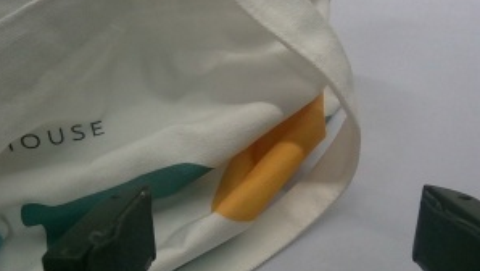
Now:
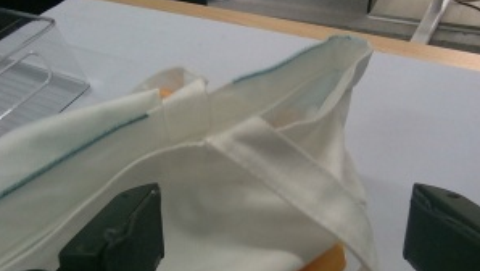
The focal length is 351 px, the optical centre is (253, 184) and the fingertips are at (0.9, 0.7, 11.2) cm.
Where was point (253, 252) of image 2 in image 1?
[230, 106]
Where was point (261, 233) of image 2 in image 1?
[240, 87]
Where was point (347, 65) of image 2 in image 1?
out of view
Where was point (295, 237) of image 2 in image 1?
[275, 89]
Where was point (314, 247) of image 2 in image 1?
[296, 99]
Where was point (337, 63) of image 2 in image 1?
out of view
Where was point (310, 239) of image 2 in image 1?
[291, 90]
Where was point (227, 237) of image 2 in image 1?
[202, 94]
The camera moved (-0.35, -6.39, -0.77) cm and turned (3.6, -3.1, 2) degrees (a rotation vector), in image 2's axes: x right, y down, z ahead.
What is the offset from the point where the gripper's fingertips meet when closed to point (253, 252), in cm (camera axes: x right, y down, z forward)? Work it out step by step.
Same point in image 1: (230, 106)
Lens distortion: small
With the camera's turn undone = (230, 106) rotated by (-3.6, 3.1, -2) degrees = (247, 130)
Disparity in y = 130 − 252 = -122 px
Pixels from centre = 130 − 184 = -54 px
Depth = (focal length × move down − pixels from centre × move ahead) / disparity = (351 × (-6.39) − (-54) × (-0.77)) / (-122) = (-2242.89 − 41.58) / (-122) = -2284.47 / (-122) = 18.7 cm
Right of the camera = (x − centre x) × depth / focal length = (253 − 253) × 18.7 / 351 = 0.0 cm
Down from the camera = (y − centre y) × depth / focal length = (252 − 184) × 18.7 / 351 = 3.6 cm
Offset = (right, down, depth) − fingertips = (0.0, 3.6, 18.7) − (0.9, 0.7, 11.2) = (-0.9, 2.9, 7.5) cm
Would closing now pinch that exact spot? no
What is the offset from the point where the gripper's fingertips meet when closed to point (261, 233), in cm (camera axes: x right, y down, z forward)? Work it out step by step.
Same point in image 1: (240, 87)
Lens distortion: small
With the camera's turn undone = (240, 87) rotated by (-3.6, 3.1, -2) degrees = (256, 111)
Disparity in y = 111 − 233 = -122 px
Pixels from centre = 111 − 184 = -73 px
Depth = (focal length × move down − pixels from centre × move ahead) / disparity = (351 × (-6.39) − (-73) × (-0.77)) / (-122) = (-2242.89 − 56.21) / (-122) = -2299.1 / (-122) = 18.8 cm
Right of the camera = (x − centre x) × depth / focal length = (261 − 253) × 18.8 / 351 = 0.4 cm
Down from the camera = (y − centre y) × depth / focal length = (233 − 184) × 18.8 / 351 = 2.6 cm
Offset = (right, down, depth) − fingertips = (0.4, 2.6, 18.8) − (0.9, 0.7, 11.2) = (-0.5, 1.9, 7.6) cm
Would closing now pinch that exact spot? no
